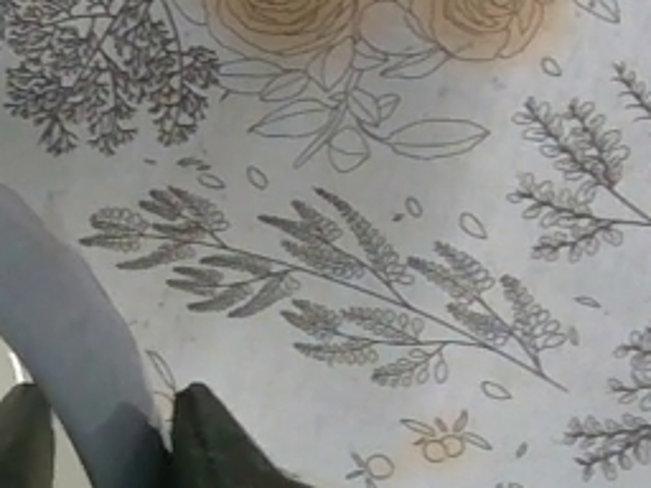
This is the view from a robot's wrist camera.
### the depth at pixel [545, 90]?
245 mm

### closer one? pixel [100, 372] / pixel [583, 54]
Pixel [100, 372]

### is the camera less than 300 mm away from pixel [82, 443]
Yes

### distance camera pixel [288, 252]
249 mm

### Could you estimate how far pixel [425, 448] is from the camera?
254 mm

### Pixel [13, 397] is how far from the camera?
129 mm

